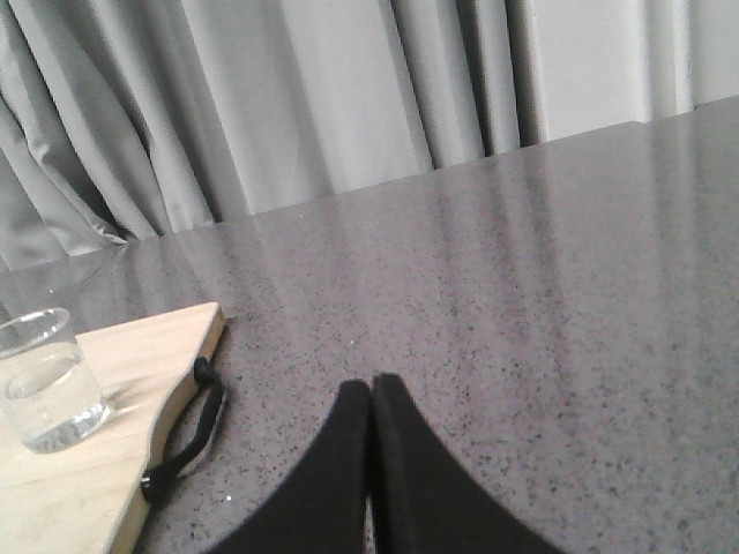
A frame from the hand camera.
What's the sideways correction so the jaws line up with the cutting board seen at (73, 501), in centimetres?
Left by 13.2 cm.
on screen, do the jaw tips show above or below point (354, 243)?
Below.
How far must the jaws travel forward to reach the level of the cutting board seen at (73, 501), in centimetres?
10.2 cm.
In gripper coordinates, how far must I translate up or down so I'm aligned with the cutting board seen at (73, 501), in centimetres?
Down by 11.5 cm.
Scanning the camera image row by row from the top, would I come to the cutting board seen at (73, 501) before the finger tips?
No.
